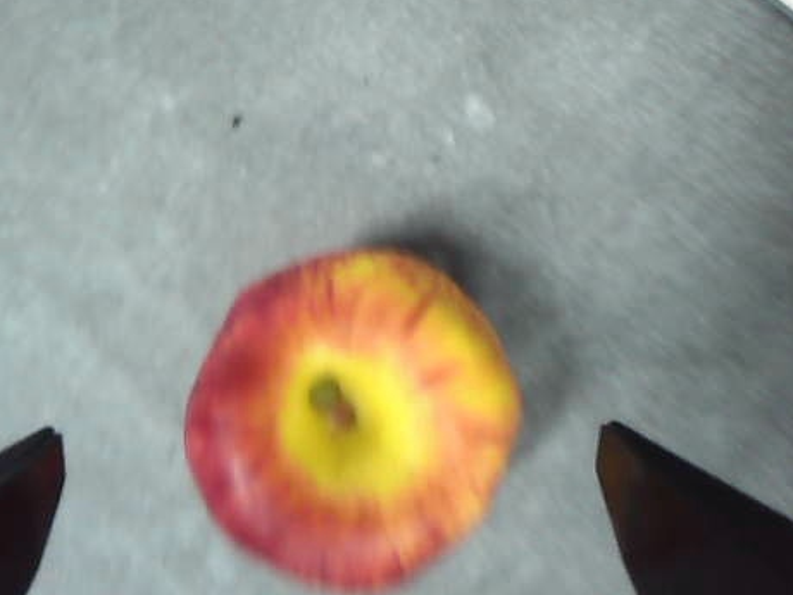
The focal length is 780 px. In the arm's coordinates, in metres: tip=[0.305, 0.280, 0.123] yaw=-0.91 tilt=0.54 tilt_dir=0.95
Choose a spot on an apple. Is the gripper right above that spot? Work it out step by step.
Apple: pixel (352, 411)
Spot straight below the gripper: (360, 435)
Gap right in the picture ≈ -0.002 m
Gap up in the picture ≈ 0.004 m
Picture right, in the arm's axes = (cos(yaw), sin(yaw)) = (cos(-0.91), sin(-0.91)) = (0.614, -0.790)
Picture up, in the arm's axes = (-sin(yaw), cos(yaw)) = (0.790, 0.614)
Move = gap right × picture right + gap up × picture up = -0.002 × (0.614, -0.790) + 0.004 × (0.790, 0.614) = (0.002, 0.004) m
Target = tip + move = (0.305, 0.280) + (0.002, 0.004) = (0.307, 0.284) m
Length of the move = √(0.002² + 0.004²) = 0.004 m
Lined up (within 0.02 m)? 0.004 < 0.02, so yes
